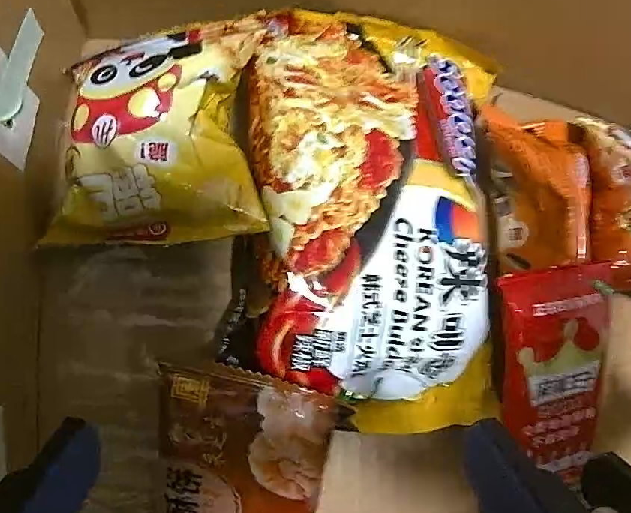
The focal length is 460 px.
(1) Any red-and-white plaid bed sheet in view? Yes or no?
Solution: no
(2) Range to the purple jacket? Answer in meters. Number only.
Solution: not in frame
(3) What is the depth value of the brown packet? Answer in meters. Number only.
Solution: 0.143
